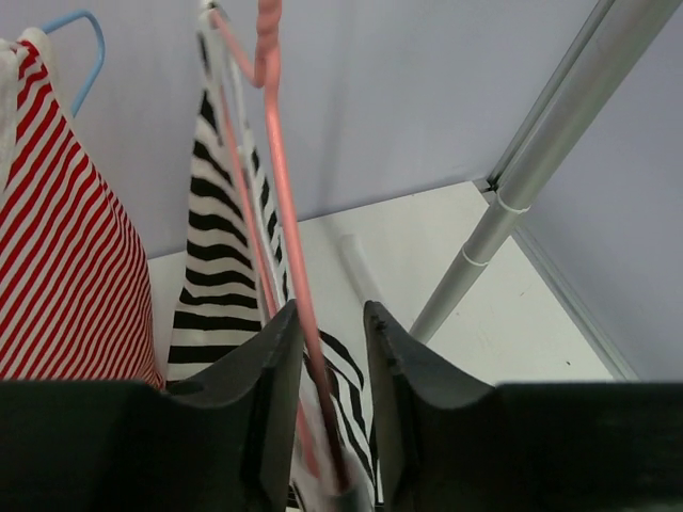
The 3D distance between the surface at (545, 174) and the surface at (199, 84) comes to 12 in.
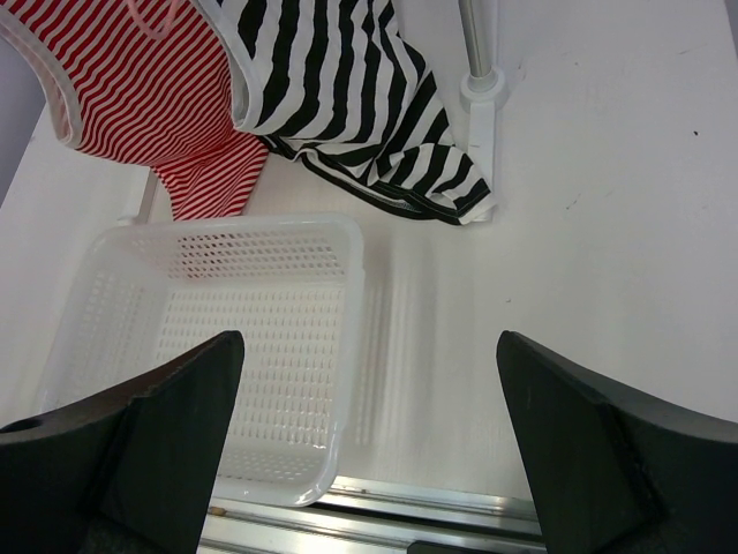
The 3D distance between the surface at (321, 120) and the surface at (14, 365) comes to 23 in.
